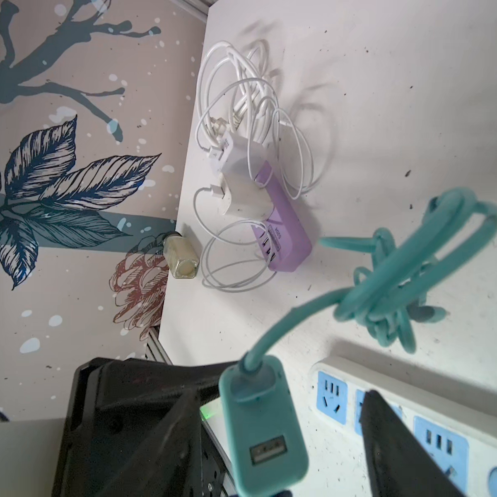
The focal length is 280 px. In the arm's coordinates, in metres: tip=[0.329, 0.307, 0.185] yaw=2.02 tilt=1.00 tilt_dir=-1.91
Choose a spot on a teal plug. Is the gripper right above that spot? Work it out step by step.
Teal plug: pixel (262, 425)
Going straight down, the gripper lands at: (292, 401)
Offset right in the image: about -0.008 m
Offset up in the image: about -0.007 m
Image right, in the arm's axes = (cos(yaw), sin(yaw)) = (cos(2.02), sin(2.02)) = (-0.434, 0.901)
Image up, in the arm's axes = (-sin(yaw), cos(yaw)) = (-0.901, -0.434)
Move = offset right * image right + offset up * image up = -0.008 * (-0.434, 0.901) + (-0.007) * (-0.901, -0.434) = (0.010, -0.004) m
New position = tip + move = (0.329, 0.307) + (0.010, -0.004) = (0.339, 0.303) m
Length of the move = sqrt(0.010^2 + (-0.004)^2) = 0.011 m
Lined up (within 0.02 m)? 0.011 < 0.02, so yes
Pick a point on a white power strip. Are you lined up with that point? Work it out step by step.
White power strip: pixel (496, 459)
Going straight down, the gripper lands at: (292, 401)
Offset right in the image: about 0.025 m
Offset up in the image: about -0.053 m
Image right, in the arm's axes = (cos(yaw), sin(yaw)) = (cos(2.02), sin(2.02)) = (-0.434, 0.901)
Image up, in the arm's axes = (-sin(yaw), cos(yaw)) = (-0.901, -0.434)
Move = offset right * image right + offset up * image up = 0.025 * (-0.434, 0.901) + (-0.053) * (-0.901, -0.434) = (0.037, 0.046) m
New position = tip + move = (0.329, 0.307) + (0.037, 0.046) = (0.366, 0.353) m
Length of the move = sqrt(0.037^2 + 0.046^2) = 0.059 m
Lined up (within 0.02 m)? 0.059 >= 0.02, so no
